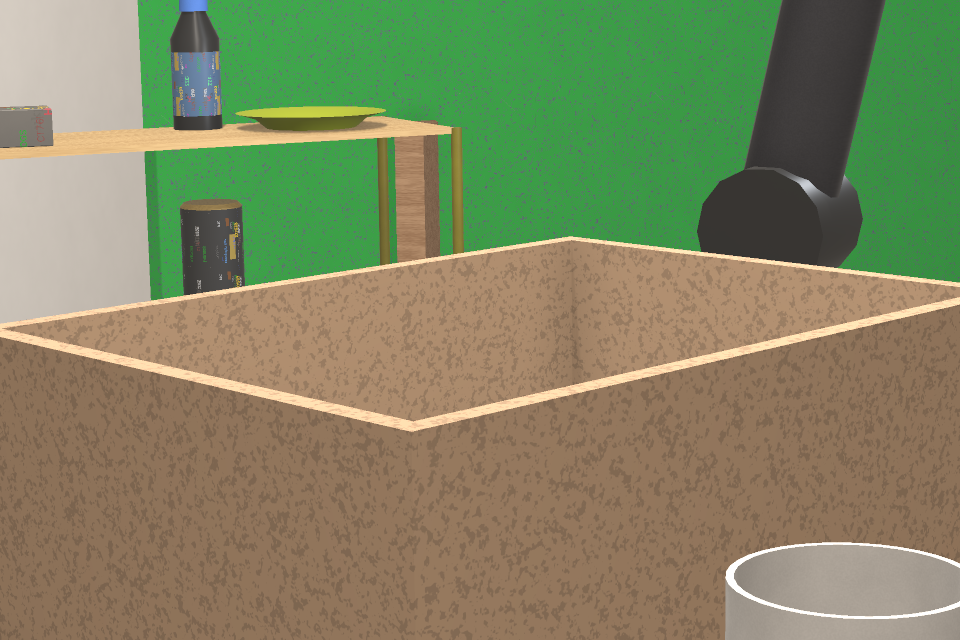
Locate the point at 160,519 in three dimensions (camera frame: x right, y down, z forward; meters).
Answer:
(-0.130, 0.081, 0.819)

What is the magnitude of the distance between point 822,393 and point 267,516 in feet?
0.834

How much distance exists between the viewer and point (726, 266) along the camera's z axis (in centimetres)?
108.9

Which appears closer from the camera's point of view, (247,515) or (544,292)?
(247,515)

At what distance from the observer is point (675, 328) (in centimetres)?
112.2

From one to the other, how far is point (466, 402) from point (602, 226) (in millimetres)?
2825

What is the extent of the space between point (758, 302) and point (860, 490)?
20.0cm

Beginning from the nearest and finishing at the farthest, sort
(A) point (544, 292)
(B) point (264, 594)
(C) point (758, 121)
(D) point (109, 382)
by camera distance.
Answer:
(B) point (264, 594), (D) point (109, 382), (A) point (544, 292), (C) point (758, 121)

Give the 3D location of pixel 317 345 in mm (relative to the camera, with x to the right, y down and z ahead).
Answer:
(-84, 13, 1044)

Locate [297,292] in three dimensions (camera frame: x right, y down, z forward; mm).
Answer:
(-94, -14, 1031)

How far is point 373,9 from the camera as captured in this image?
364.6 centimetres

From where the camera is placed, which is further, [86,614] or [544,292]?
[544,292]

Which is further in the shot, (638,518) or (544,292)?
(544,292)

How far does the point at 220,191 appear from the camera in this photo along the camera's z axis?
3.569 meters

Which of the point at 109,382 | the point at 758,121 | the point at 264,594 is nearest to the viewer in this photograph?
the point at 264,594

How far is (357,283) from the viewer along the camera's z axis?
1058 mm

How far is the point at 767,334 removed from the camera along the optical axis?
107.5 centimetres

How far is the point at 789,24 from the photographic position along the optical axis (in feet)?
4.220

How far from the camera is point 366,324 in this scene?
106.6 centimetres

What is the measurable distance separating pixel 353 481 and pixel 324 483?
17 millimetres

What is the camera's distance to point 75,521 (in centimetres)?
86.7

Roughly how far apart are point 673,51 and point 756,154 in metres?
2.669

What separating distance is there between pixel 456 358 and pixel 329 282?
10.5 cm
